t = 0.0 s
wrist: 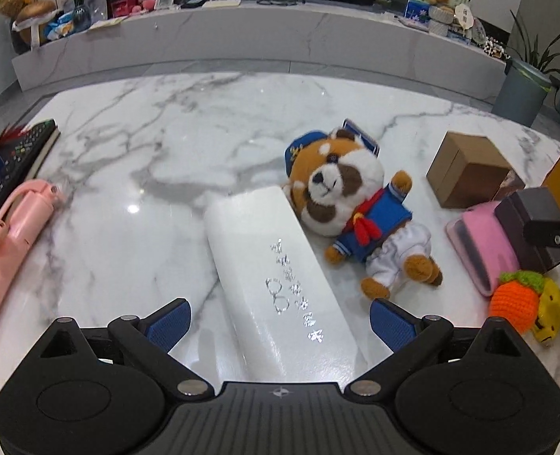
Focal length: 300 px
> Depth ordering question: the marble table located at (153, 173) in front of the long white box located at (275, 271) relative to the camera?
no
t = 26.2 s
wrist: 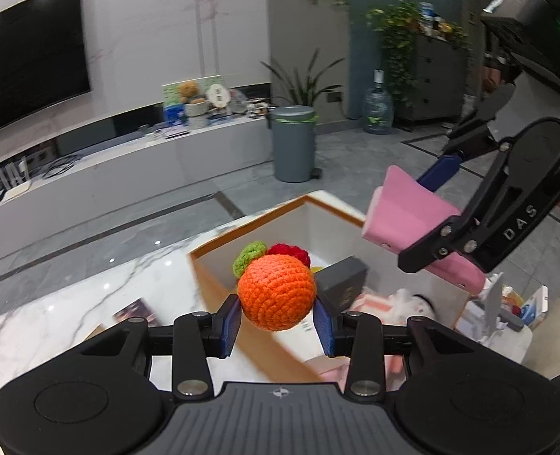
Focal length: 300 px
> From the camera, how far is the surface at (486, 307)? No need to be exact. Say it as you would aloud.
twenty-eight centimetres
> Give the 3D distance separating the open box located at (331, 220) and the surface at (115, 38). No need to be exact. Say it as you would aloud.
one hundred sixty-seven centimetres
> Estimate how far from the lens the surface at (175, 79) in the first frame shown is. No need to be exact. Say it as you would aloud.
thirty-eight centimetres
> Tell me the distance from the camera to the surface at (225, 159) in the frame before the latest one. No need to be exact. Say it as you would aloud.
twenty-seven centimetres
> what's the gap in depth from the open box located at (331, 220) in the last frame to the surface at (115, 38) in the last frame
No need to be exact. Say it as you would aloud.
seventy-eight centimetres
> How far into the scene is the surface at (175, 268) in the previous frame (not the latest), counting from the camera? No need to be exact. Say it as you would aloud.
twenty centimetres
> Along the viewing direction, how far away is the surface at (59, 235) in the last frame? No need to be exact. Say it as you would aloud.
one hundred thirty-one centimetres
